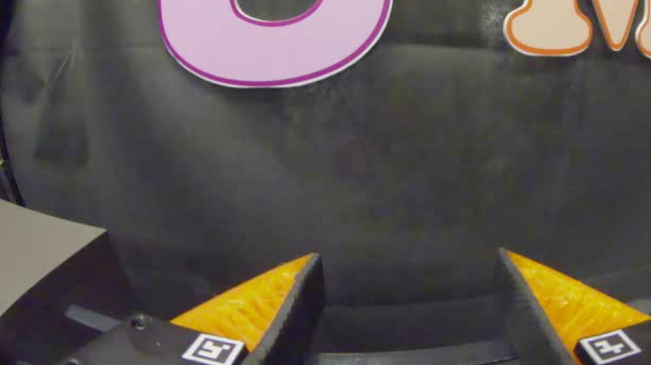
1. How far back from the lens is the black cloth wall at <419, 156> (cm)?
35.3
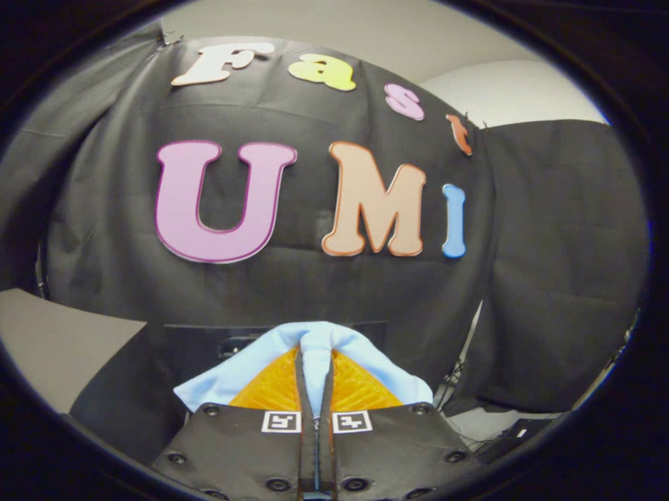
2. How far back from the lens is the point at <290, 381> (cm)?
8.9
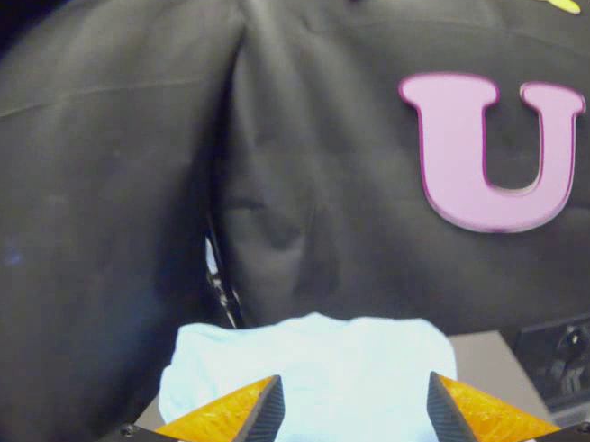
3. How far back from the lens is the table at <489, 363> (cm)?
22.0
